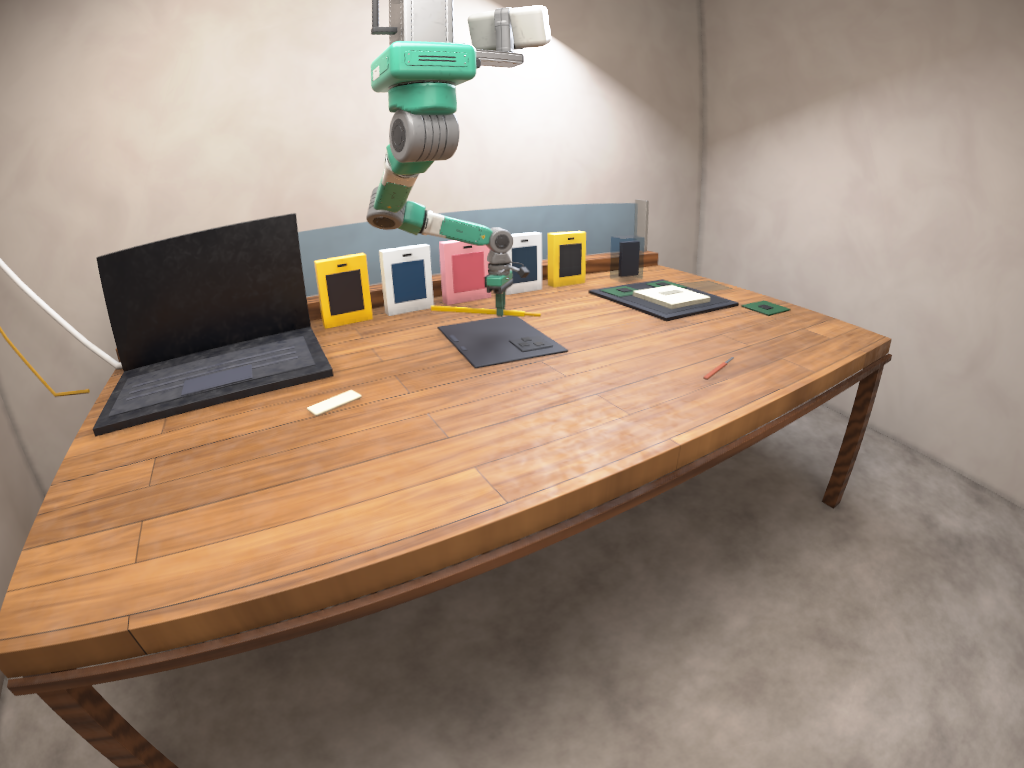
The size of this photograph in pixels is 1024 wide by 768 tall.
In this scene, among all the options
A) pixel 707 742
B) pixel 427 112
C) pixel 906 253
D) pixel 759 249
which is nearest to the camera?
pixel 427 112

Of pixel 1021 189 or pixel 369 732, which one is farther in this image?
pixel 1021 189

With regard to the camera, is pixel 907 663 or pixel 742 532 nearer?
pixel 907 663

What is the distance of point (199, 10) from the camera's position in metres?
1.332

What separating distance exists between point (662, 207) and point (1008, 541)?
2.772 m

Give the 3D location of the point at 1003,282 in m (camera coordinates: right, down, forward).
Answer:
(2.337, -0.483, 1.466)

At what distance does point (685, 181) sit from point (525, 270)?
2.172m

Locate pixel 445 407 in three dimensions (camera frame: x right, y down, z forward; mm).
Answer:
(-148, 52, 1090)

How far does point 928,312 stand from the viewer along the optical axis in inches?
74.23

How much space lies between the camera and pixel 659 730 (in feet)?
3.368

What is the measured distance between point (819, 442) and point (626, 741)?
192.0 cm

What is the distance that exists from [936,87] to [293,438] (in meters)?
3.038

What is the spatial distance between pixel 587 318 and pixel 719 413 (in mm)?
728

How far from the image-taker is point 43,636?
0.422m

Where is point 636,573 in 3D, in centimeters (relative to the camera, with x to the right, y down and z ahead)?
(42.9, 65.3, 157.3)

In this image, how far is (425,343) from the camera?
1473 mm

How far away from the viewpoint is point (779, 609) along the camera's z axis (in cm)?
134.6

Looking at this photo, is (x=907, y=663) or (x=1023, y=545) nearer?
(x=907, y=663)

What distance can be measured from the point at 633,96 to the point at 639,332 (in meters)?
1.867

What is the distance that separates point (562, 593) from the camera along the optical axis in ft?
4.956

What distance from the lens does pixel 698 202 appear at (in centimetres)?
308.3

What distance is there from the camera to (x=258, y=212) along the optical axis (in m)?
1.833

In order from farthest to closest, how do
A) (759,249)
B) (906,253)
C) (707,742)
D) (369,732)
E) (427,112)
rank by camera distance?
(759,249), (906,253), (369,732), (707,742), (427,112)
